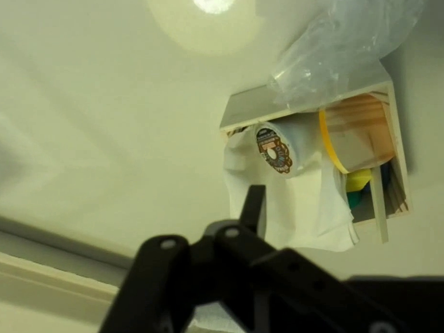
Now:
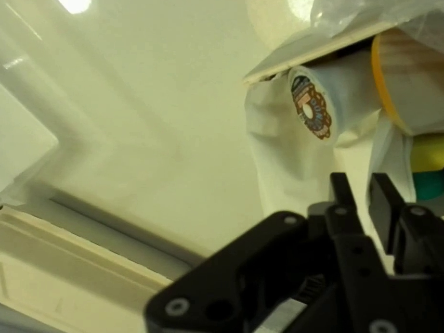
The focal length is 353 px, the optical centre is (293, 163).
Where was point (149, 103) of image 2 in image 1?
[105, 130]
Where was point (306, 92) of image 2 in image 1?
[271, 141]
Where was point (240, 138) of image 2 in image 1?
[195, 161]
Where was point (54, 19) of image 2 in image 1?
[3, 50]
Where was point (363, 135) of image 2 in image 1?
[307, 166]
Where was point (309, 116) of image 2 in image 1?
[273, 157]
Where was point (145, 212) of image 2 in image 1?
[88, 228]
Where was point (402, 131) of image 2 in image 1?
[341, 170]
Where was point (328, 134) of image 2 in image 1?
[287, 171]
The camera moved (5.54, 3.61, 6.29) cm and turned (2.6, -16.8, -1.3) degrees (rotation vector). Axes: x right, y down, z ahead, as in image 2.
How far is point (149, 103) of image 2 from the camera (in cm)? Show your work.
In image 1: (105, 130)
Lens distortion: small
Without the rotation = (105, 130) rotated by (-2.6, 16.8, 1.3) degrees = (224, 146)
Shift in x = 224 - 149 = 75 px
Pixels from centre = 224 - 293 = -69 px
Depth = (focal length × move right - pixels from centre × move ahead) / shift = (353 × 5.54 - (-69) × 6.29) / 75 = (1955.62 - (-434.01)) / 75 = 2389.63 / 75 = 31.9 cm
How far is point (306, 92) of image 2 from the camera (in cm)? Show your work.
In image 1: (271, 141)
Lens distortion: small
Without the rotation = (271, 141) rotated by (-2.6, 16.8, 1.3) degrees = (376, 158)
Shift in x = 376 - 306 = 70 px
Pixels from centre = 376 - 293 = 83 px
Depth = (focal length × move right - pixels from centre × move ahead) / shift = (353 × 5.54 - 83 × 6.29) / 70 = (1955.62 - 522.07) / 70 = 1433.55 / 70 = 20.5 cm
